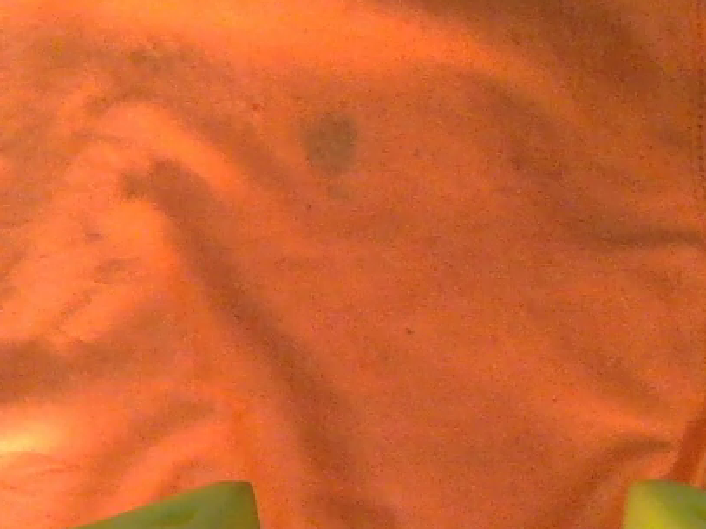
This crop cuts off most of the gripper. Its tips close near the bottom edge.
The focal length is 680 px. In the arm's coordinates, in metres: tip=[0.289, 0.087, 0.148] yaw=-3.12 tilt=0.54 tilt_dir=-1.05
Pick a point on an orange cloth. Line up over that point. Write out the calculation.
Orange cloth: at (306, 188)
Spot straight below the gripper: (551, 372)
Error right in the picture: about -0.088 m
Error up in the picture: about 0.064 m
Picture right, in the arm's axes = (cos(yaw), sin(yaw)) = (cos(-3.12), sin(-3.12)) = (-1.000, -0.022)
Picture up, in the arm's axes = (-sin(yaw), cos(yaw)) = (0.022, -1.000)
Move = error right * picture right + error up * picture up = -0.088 * (-1.000, -0.022) + 0.064 * (0.022, -1.000) = (0.089, -0.062) m
New position = tip + move = (0.289, 0.087) + (0.089, -0.062) = (0.378, 0.025) m
Distance to move = sqrt(0.089^2 + (-0.062)^2) = 0.108 m
Already lined up (within 0.02 m)? 0.108 >= 0.02, so no
